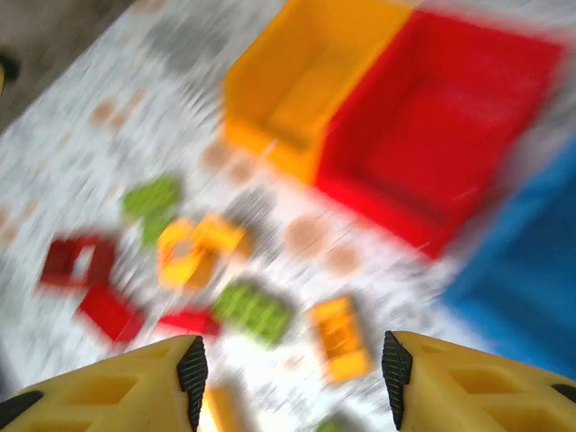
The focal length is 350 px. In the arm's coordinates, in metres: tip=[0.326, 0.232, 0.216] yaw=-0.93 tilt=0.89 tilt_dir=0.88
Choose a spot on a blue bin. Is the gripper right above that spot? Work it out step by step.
Blue bin: at (515, 292)
Going straight down, the gripper lands at: (363, 363)
Gap right in the picture ≈ 0.116 m
Gap up in the picture ≈ 0.047 m
Picture right, in the arm's axes = (cos(yaw), sin(yaw)) = (cos(-0.93), sin(-0.93)) = (0.598, -0.802)
Picture up, in the arm's axes = (-sin(yaw), cos(yaw)) = (0.802, 0.598)
Move = gap right × picture right + gap up × picture up = 0.116 × (0.598, -0.802) + 0.047 × (0.802, 0.598) = (0.107, -0.065) m
Target = tip + move = (0.326, 0.232) + (0.107, -0.065) = (0.433, 0.167) m
Length of the move = √(0.107² + (-0.065)²) = 0.125 m
Lined up (within 0.02 m)? 0.125 ≥ 0.02, so no
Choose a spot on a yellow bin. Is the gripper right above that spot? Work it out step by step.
Yellow bin: at (294, 76)
Going straight down, the gripper lands at: (363, 363)
Gap right in the picture ≈ -0.046 m
Gap up in the picture ≈ 0.294 m
Picture right, in the arm's axes = (cos(yaw), sin(yaw)) = (cos(-0.93), sin(-0.93)) = (0.598, -0.802)
Picture up, in the arm's axes = (-sin(yaw), cos(yaw)) = (0.802, 0.598)
Move = gap right × picture right + gap up × picture up = -0.046 × (0.598, -0.802) + 0.294 × (0.802, 0.598) = (0.208, 0.213) m
Target = tip + move = (0.326, 0.232) + (0.208, 0.213) = (0.534, 0.445) m
Length of the move = √(0.208² + 0.213²) = 0.298 m
Lined up (within 0.02 m)? 0.298 ≥ 0.02, so no
